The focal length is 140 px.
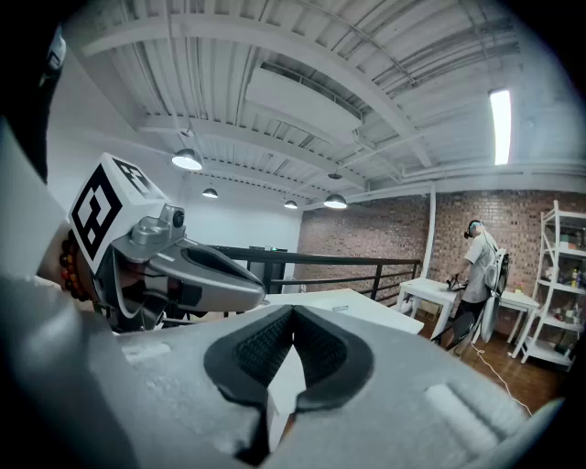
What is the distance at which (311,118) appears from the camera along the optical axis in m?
1.610

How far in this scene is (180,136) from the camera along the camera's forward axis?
7.683 feet

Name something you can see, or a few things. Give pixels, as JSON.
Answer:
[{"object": "knife", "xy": [341, 309]}]

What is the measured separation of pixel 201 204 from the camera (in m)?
4.805

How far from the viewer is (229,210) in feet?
17.154

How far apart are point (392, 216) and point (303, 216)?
3.895m

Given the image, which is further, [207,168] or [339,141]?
[207,168]

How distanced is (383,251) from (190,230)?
6.569 metres

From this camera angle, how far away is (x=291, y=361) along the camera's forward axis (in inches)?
13.20

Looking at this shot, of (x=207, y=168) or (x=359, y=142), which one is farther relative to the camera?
(x=207, y=168)

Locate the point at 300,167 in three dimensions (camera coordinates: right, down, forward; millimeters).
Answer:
(185, -2002, 3775)

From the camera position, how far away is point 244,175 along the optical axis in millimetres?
4132

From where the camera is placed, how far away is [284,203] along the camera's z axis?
19.943ft

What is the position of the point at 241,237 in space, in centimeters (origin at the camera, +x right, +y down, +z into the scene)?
(-220.2, 7.1, 552.2)

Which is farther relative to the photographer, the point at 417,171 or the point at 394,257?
the point at 394,257

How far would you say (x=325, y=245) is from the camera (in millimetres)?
5314

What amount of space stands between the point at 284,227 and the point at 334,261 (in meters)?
5.025

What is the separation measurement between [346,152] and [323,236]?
3362mm
